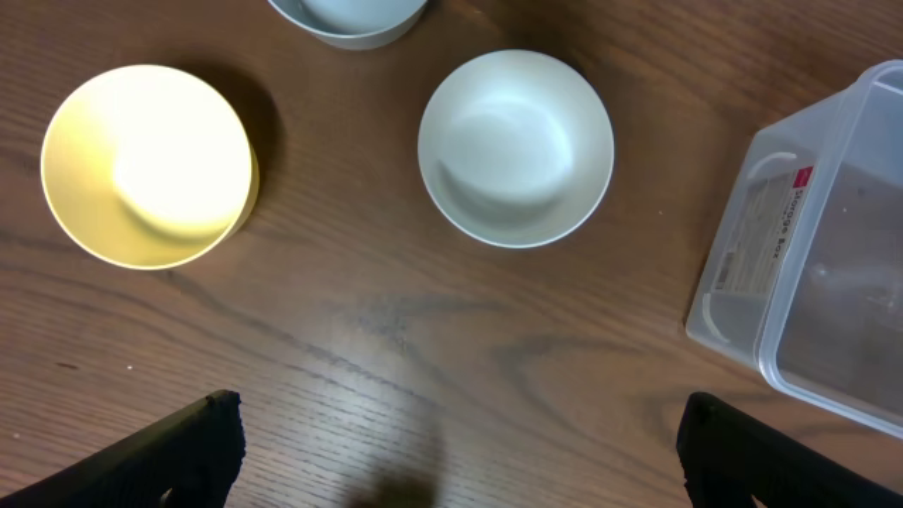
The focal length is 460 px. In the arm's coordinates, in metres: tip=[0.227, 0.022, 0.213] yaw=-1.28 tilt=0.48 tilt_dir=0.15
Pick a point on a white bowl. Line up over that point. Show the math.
White bowl: at (515, 146)
Going straight down, the gripper lands at: (428, 309)
Offset right in the image: about 0.059 m
Offset up in the image: about 0.114 m
Image right, in the arm's axes = (cos(yaw), sin(yaw)) = (cos(-1.28), sin(-1.28)) = (0.287, -0.958)
Image up, in the arm's axes = (-sin(yaw), cos(yaw)) = (0.958, 0.287)
Move = offset right * image right + offset up * image up = 0.059 * (0.287, -0.958) + 0.114 * (0.958, 0.287) = (0.126, -0.024) m
Goal = tip + move = (0.227, 0.022) + (0.126, -0.024) = (0.353, -0.002) m
Distance to move = sqrt(0.126^2 + (-0.024)^2) = 0.128 m
Already lined up (within 0.02 m)? 0.128 >= 0.02, so no
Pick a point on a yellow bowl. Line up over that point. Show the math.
Yellow bowl: at (148, 164)
Going straight down, the gripper lands at: (428, 309)
Offset right in the image: about -0.189 m
Offset up in the image: about 0.097 m
Image right, in the arm's axes = (cos(yaw), sin(yaw)) = (cos(-1.28), sin(-1.28)) = (0.287, -0.958)
Image up, in the arm's axes = (-sin(yaw), cos(yaw)) = (0.958, 0.287)
Move = offset right * image right + offset up * image up = -0.189 * (0.287, -0.958) + 0.097 * (0.958, 0.287) = (0.039, 0.209) m
Goal = tip + move = (0.227, 0.022) + (0.039, 0.209) = (0.266, 0.231) m
Distance to move = sqrt(0.039^2 + 0.209^2) = 0.213 m
Already lined up (within 0.02 m)? 0.213 >= 0.02, so no
